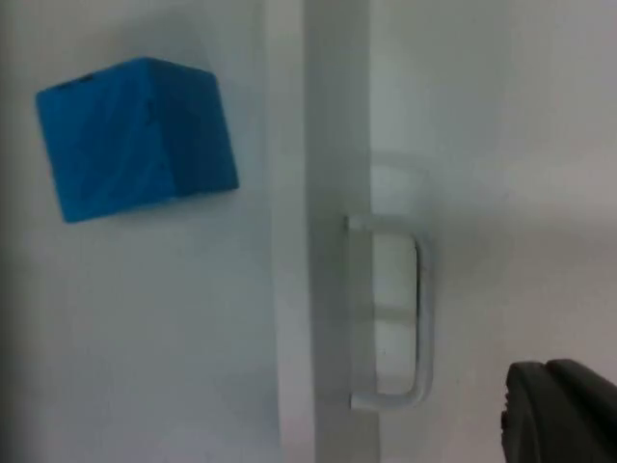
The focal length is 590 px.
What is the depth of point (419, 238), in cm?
22.6
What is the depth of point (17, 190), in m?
0.269
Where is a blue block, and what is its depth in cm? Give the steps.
Pixel: (136, 134)
Edge pixels: (120, 63), (150, 204)
Span in the image = √((150 − 120)² + (204 − 63)²) = 144 px
True span ≈ 5.0 cm
Distance = focal length × true span ÷ span in the image = 590 × 5.0 ÷ 144 = 20.5 cm
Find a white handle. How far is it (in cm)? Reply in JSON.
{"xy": [373, 224], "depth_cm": 23.1}
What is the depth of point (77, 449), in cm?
31.8
